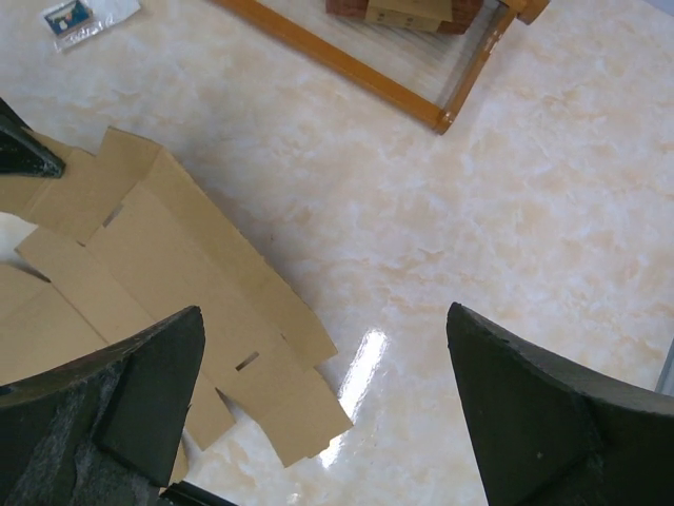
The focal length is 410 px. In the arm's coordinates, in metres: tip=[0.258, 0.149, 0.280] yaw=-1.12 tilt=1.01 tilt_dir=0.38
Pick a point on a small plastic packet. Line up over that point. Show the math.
Small plastic packet: pixel (74, 21)
Spot straight below the gripper: (303, 313)
Gap right in the image ≈ -0.230 m
Gap up in the image ≈ 0.288 m
Image right, in the arm's axes = (cos(yaw), sin(yaw)) = (cos(-1.12), sin(-1.12)) = (0.436, -0.900)
Image up, in the arm's axes = (-sin(yaw), cos(yaw)) = (0.900, 0.436)
Move = gap right · image right + gap up · image up = -0.230 · (0.436, -0.900) + 0.288 · (0.900, 0.436) = (0.159, 0.333) m
Target = tip + move = (0.258, 0.149) + (0.159, 0.333) = (0.417, 0.482) m
Distance to move = √(0.159² + 0.333²) = 0.369 m
Lined up before moving (within 0.02 m)? 0.369 ≥ 0.02, so no
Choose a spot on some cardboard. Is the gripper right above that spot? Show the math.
Cardboard: pixel (132, 247)
Spot straight below the gripper: (303, 313)
Gap right in the image ≈ -0.154 m
Gap up in the image ≈ 0.059 m
Image right, in the arm's axes = (cos(yaw), sin(yaw)) = (cos(-1.12), sin(-1.12)) = (0.436, -0.900)
Image up, in the arm's axes = (-sin(yaw), cos(yaw)) = (0.900, 0.436)
Move = gap right · image right + gap up · image up = -0.154 · (0.436, -0.900) + 0.059 · (0.900, 0.436) = (-0.014, 0.164) m
Target = tip + move = (0.258, 0.149) + (-0.014, 0.164) = (0.244, 0.313) m
Distance to move = √((-0.014)² + 0.164²) = 0.165 m
Lined up (within 0.02 m)? 0.165 ≥ 0.02, so no
